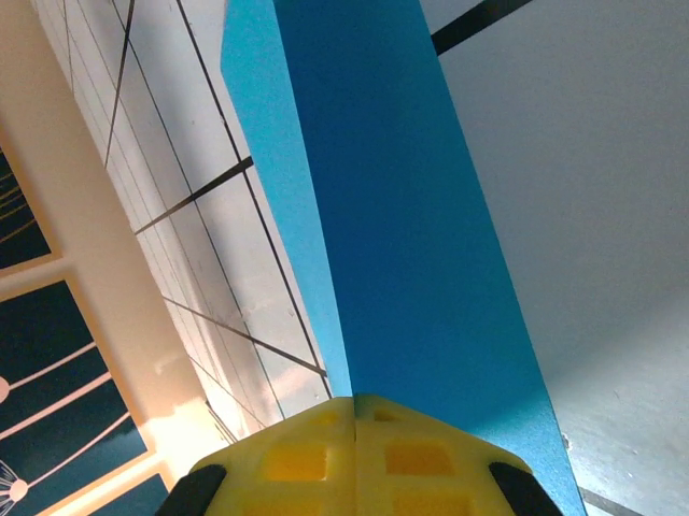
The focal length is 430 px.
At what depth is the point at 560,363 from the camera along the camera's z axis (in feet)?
0.281

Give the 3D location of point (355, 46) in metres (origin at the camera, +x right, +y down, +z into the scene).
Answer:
(0.002, -0.041, 0.081)

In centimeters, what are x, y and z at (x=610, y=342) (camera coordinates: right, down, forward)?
(4.7, 1.4, 7.5)

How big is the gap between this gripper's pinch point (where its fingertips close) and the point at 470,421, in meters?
0.026

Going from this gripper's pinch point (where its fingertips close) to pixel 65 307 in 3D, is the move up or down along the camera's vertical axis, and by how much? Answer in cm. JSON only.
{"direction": "down", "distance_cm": 3.3}

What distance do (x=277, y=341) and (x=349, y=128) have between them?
17.6 centimetres

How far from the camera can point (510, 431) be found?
0.306ft

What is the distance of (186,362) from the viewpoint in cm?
70.8

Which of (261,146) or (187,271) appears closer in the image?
(261,146)

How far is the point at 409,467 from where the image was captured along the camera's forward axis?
72 mm

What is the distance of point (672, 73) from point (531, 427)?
0.071 m

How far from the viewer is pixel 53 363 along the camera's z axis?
622 mm

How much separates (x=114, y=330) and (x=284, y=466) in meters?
0.686

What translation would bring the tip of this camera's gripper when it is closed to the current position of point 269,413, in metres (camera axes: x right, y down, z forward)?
(-0.061, 0.086, 0.244)

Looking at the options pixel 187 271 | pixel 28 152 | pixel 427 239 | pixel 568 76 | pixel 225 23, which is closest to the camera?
pixel 568 76

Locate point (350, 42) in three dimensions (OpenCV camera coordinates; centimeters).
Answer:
(0.1, -4.2, 8.1)

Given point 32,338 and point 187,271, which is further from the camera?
point 32,338

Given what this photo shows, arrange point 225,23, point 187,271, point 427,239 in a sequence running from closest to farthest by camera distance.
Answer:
point 427,239 < point 225,23 < point 187,271

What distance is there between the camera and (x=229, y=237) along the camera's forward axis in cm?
23.6

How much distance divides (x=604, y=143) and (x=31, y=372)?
756 millimetres

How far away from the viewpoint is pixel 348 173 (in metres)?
0.085

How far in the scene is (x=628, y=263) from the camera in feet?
0.220

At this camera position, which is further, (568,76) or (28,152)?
(28,152)

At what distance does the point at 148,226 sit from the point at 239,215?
31.8 cm

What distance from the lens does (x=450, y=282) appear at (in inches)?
3.46

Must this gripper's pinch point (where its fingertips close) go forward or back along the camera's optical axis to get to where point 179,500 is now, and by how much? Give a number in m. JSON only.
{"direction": "back", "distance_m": 0.037}

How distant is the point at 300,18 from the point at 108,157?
541 millimetres
